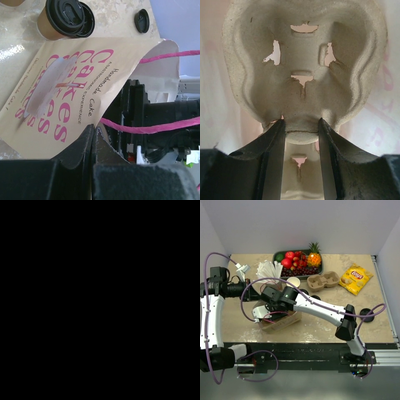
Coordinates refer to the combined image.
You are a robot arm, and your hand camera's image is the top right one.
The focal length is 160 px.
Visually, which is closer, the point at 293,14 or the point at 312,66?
the point at 293,14

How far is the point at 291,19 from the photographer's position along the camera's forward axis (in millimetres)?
113

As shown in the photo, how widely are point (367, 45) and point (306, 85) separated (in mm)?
62

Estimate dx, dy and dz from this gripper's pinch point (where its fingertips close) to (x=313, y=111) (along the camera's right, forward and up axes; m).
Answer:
(0.010, -0.007, 0.010)

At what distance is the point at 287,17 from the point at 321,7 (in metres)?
0.026

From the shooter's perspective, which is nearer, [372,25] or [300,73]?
[372,25]

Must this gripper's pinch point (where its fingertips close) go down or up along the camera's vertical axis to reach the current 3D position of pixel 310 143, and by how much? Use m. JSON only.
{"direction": "down", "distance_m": 0.020}

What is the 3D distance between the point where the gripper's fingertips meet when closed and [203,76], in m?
0.205

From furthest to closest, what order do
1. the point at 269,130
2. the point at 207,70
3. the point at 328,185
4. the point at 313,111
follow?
the point at 207,70
the point at 313,111
the point at 269,130
the point at 328,185

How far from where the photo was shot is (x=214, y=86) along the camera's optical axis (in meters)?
0.280

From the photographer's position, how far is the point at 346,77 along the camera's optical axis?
0.127 m

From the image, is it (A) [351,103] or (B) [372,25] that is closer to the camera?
(B) [372,25]

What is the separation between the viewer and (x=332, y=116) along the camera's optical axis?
0.141 metres

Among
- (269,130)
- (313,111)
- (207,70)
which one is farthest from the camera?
(207,70)

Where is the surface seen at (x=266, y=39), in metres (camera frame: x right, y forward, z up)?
(-0.025, 0.124, 0.046)

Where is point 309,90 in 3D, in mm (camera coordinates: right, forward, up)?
(9, 149, 9)

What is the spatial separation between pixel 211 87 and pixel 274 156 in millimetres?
240

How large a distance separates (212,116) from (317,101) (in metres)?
0.236

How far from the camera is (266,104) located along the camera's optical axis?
0.140m

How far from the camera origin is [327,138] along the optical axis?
9.8 cm

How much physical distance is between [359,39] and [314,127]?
0.078m

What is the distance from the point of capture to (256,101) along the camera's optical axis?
0.436ft

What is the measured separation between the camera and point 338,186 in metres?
0.067

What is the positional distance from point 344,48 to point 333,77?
27 millimetres

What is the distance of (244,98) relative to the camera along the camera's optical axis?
0.409 ft

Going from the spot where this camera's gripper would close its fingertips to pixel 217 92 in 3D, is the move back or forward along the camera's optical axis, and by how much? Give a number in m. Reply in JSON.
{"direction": "forward", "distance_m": 0.137}

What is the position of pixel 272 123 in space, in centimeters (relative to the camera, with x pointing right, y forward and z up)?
(-2.3, 13.6, -2.0)
